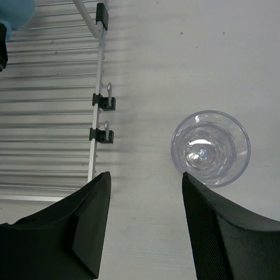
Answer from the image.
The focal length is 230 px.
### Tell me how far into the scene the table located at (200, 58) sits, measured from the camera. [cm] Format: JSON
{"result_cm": 41.0}

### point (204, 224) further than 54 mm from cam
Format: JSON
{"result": true}

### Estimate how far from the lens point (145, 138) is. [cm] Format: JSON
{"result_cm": 39.8}

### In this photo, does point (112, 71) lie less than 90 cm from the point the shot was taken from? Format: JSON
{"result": true}

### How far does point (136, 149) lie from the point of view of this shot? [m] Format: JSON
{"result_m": 0.397}

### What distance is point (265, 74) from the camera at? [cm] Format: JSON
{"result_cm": 38.6}

